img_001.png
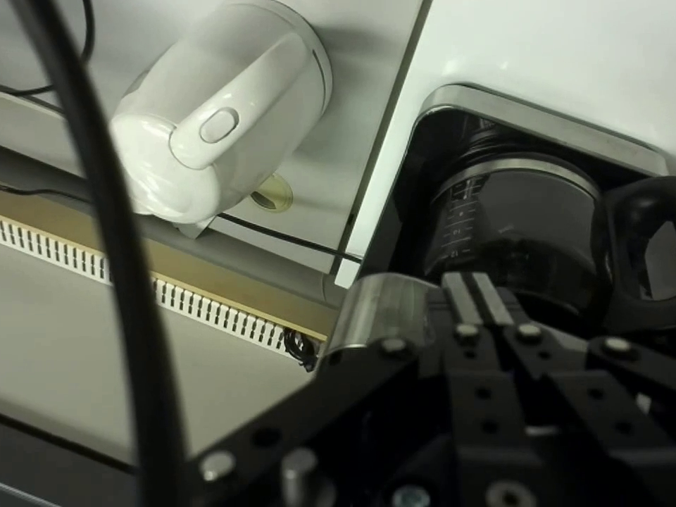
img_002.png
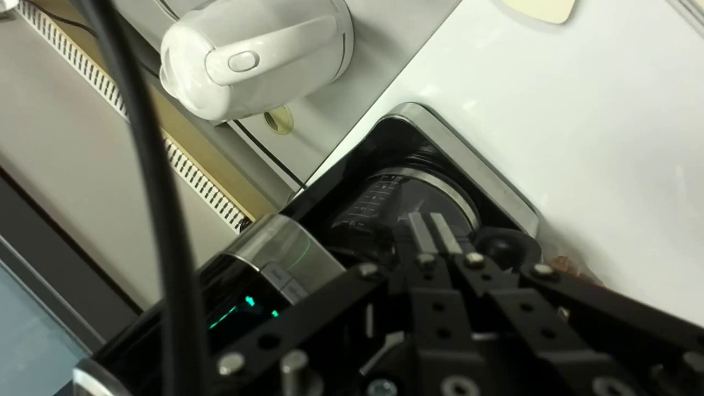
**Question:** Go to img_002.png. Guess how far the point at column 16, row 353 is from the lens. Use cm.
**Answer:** 54

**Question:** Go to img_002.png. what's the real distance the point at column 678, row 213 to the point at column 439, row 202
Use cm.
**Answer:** 21

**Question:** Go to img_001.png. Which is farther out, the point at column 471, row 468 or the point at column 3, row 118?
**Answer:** point at column 3, row 118

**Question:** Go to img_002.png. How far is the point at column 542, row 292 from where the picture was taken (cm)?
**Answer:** 12

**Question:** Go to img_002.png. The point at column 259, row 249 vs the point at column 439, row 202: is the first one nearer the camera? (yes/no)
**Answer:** yes

